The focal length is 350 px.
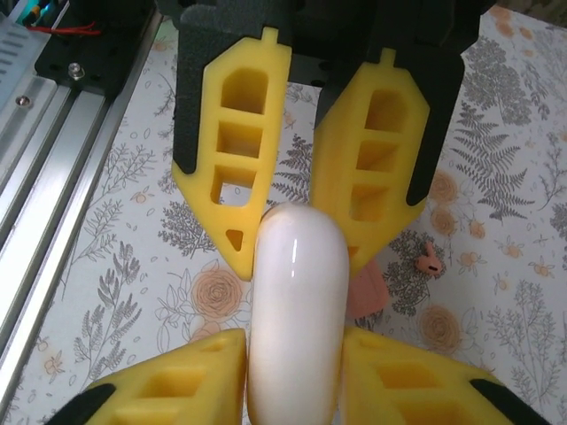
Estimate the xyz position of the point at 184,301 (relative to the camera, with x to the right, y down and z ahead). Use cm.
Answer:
(-7.7, 6.8, 26.3)

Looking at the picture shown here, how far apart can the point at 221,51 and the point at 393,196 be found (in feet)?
0.183

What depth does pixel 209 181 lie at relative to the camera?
0.087 meters

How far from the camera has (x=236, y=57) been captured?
80 millimetres

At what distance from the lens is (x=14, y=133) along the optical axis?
0.282m

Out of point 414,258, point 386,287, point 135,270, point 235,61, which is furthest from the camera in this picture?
point 414,258

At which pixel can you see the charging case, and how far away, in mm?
(365,297), 276 mm

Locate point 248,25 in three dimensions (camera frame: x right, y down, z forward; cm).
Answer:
(-0.9, -4.3, 7.8)

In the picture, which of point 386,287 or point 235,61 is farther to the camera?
point 386,287

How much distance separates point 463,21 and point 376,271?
0.718 ft

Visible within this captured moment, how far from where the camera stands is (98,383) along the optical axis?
65mm

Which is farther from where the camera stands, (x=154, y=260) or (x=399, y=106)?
(x=154, y=260)

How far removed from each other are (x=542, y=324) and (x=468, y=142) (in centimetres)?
20.6

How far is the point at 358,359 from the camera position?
0.236ft

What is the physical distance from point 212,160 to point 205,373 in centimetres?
4.8

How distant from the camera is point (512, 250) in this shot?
0.354m

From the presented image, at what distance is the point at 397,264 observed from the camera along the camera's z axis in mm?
317

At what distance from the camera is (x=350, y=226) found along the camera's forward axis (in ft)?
0.307
